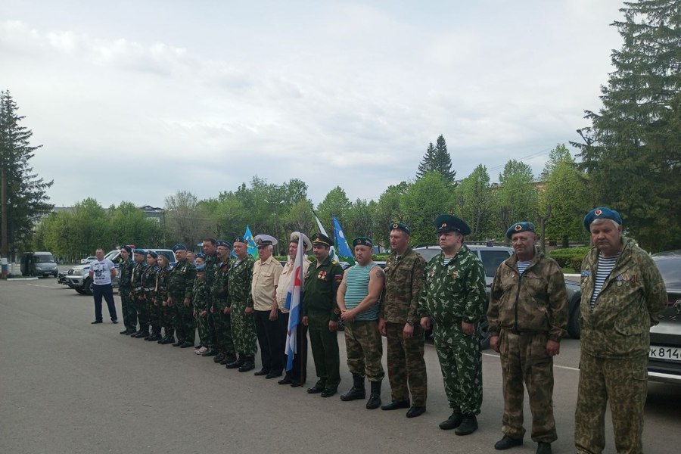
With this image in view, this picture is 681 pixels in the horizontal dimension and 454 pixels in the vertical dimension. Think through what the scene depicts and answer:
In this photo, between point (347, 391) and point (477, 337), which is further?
point (347, 391)

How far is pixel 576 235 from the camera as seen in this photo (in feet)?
168

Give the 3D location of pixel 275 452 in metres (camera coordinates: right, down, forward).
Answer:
(-0.56, 1.93, 5.07)

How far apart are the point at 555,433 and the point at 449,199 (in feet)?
181

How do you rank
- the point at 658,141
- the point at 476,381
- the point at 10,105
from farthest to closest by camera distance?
the point at 10,105 > the point at 658,141 > the point at 476,381

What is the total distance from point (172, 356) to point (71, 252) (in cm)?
7314

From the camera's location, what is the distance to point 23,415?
6371mm

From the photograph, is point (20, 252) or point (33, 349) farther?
point (20, 252)

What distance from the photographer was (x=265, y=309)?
27.1 feet

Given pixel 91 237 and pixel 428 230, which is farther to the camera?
pixel 91 237

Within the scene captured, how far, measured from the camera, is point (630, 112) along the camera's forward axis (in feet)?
112

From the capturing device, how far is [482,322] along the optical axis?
10.0 metres

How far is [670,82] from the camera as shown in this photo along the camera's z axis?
33875mm

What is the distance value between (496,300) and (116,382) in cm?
532

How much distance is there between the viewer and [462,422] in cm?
561

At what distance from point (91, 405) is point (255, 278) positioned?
268 cm

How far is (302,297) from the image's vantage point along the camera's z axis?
7887 millimetres

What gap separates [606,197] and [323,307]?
99.8ft

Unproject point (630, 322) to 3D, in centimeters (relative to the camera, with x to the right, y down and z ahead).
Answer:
(215, 71, 437)

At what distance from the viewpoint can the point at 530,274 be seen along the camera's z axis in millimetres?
5051

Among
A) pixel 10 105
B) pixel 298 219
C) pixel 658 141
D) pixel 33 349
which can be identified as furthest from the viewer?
pixel 298 219

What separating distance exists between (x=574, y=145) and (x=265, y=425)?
120ft

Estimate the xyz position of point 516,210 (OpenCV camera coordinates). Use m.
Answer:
(15.74, -1.46, 52.84)
